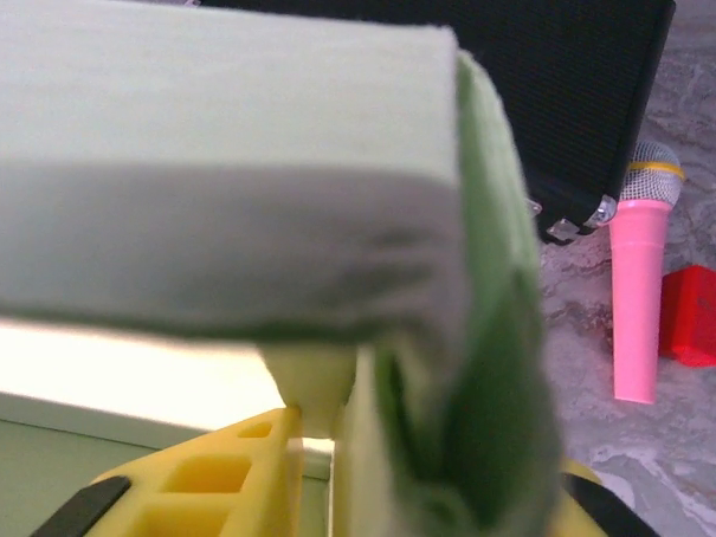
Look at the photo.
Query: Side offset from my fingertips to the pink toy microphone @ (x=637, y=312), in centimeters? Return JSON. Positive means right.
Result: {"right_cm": 19.2}
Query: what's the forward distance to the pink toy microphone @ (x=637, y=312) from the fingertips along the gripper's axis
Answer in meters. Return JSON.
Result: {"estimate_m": 0.181}
